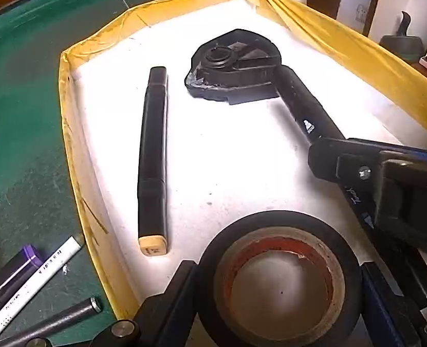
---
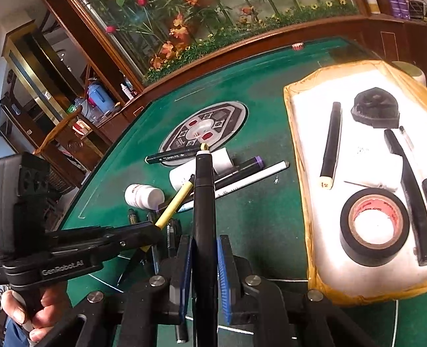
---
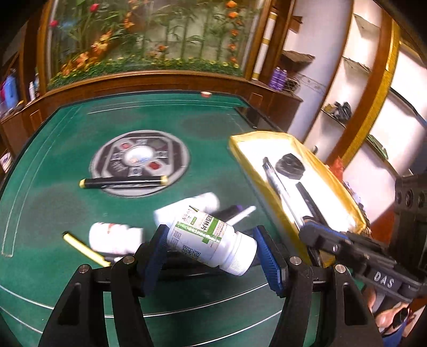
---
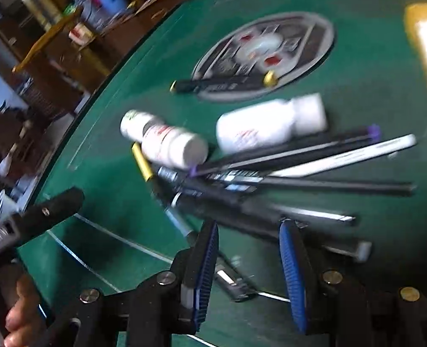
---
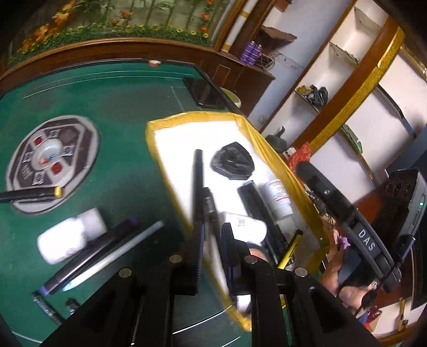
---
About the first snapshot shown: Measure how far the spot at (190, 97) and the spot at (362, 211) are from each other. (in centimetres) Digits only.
13.9
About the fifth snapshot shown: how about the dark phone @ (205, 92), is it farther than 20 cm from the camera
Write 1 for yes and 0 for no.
1
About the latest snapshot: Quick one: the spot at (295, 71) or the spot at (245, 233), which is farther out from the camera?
spot at (295, 71)
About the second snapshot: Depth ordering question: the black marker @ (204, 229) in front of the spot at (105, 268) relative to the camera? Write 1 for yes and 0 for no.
1
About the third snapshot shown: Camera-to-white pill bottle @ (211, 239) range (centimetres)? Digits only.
9.8
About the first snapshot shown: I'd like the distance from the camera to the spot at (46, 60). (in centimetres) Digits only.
29.2
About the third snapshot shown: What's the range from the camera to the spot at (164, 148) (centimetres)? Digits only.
31.3
